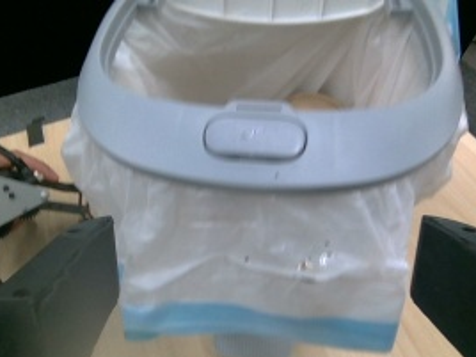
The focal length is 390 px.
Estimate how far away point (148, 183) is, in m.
0.164
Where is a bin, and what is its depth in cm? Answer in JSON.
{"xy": [267, 141], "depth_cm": 15.4}
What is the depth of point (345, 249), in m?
0.163
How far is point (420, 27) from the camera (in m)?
0.211
